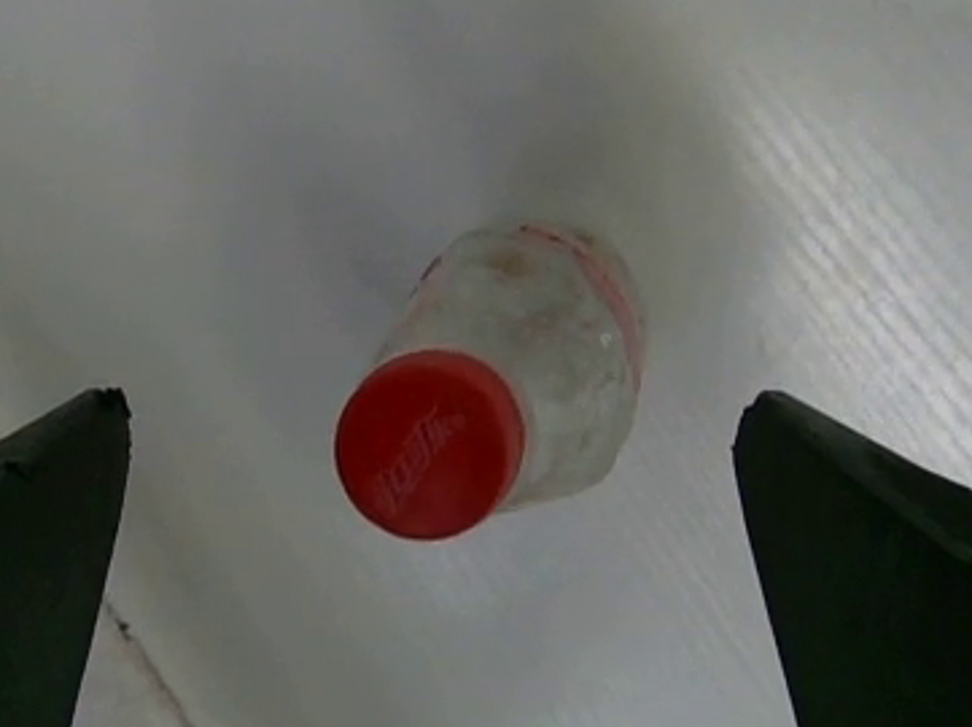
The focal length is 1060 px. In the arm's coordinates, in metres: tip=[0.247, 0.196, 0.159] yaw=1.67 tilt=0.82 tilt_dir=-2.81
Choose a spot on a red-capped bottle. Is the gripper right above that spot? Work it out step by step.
Red-capped bottle: at (499, 386)
Going straight down, the gripper lands at: (457, 392)
Error right in the image: about 0.005 m
Error up in the image: about 0.000 m
Image right, in the arm's axes = (cos(yaw), sin(yaw)) = (cos(1.67), sin(1.67)) = (-0.099, 0.995)
Image up, in the arm's axes = (-sin(yaw), cos(yaw)) = (-0.995, -0.099)
Move = error right * image right + error up * image up = 0.005 * (-0.099, 0.995) + 0.000 * (-0.995, -0.099) = (0.000, 0.005) m
Target = tip + move = (0.247, 0.196) + (0.000, 0.005) = (0.247, 0.201) m
Length of the move = sqrt(0.000^2 + 0.005^2) = 0.005 m
Lined up (within 0.02 m)? 0.005 < 0.02, so yes
